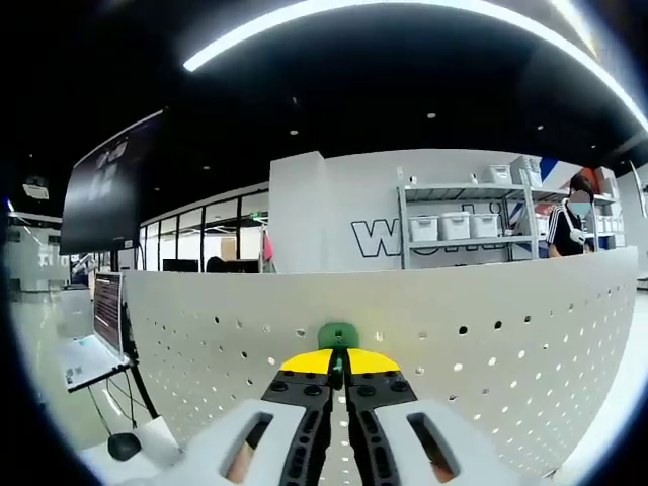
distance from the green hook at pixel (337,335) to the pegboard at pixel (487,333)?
about 94 millimeters

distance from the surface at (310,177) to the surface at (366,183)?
about 725 millimeters

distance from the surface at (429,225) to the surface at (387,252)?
about 756 millimeters

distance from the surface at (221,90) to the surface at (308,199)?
about 1736 millimeters

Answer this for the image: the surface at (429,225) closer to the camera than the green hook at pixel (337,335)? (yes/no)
no

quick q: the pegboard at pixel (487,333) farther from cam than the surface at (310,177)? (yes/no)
no

